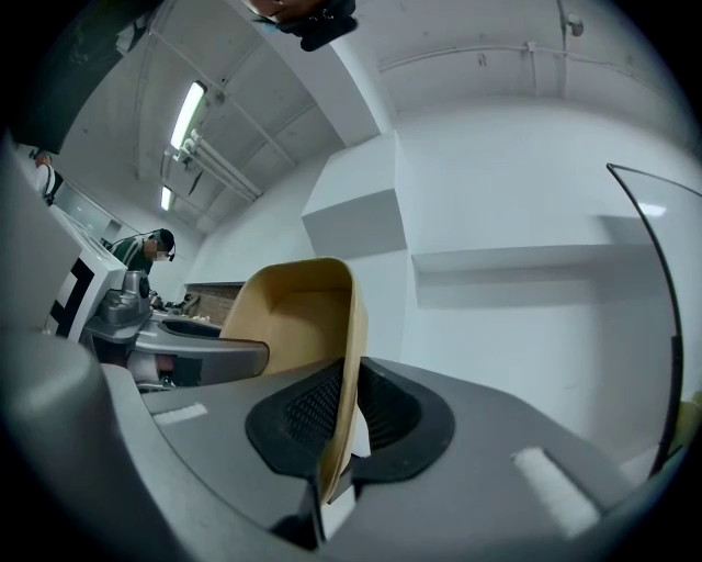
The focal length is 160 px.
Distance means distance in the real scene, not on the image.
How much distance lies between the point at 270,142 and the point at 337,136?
85.9 cm

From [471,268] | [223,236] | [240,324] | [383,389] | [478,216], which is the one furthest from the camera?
[223,236]

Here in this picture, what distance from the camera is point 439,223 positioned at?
0.536 m

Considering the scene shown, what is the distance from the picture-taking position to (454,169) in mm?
598

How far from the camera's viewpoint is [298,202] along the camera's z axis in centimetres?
127.9

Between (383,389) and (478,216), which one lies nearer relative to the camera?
(383,389)

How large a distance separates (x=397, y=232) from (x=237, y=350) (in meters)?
0.512

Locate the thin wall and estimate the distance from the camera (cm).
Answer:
(291, 312), 15.4 cm

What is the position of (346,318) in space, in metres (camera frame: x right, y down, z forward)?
(-0.007, 0.036, 0.141)

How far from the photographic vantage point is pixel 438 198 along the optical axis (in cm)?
58.0

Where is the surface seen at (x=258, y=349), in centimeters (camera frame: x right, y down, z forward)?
(-8.9, 6.7, 13.4)

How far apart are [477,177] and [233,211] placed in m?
3.966

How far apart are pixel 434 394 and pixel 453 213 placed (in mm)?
633

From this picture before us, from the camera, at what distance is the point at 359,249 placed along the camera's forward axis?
0.611 m

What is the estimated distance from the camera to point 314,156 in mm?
1705

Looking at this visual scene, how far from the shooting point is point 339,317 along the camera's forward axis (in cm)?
14.3

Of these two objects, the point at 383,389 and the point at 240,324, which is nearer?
the point at 383,389

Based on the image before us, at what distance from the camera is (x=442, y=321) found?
544 millimetres
